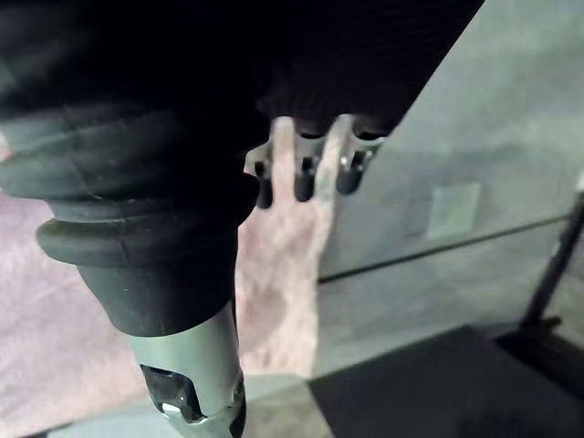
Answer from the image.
depth from camera for pixel (51,306) Close to 266 mm.
Which is more close to camera, pixel (353,67) or pixel (519,155)? It looks like pixel (353,67) is nearer.
For the log: distance between pixel (433,170) and pixel (51,306)? I'd say 533 mm.
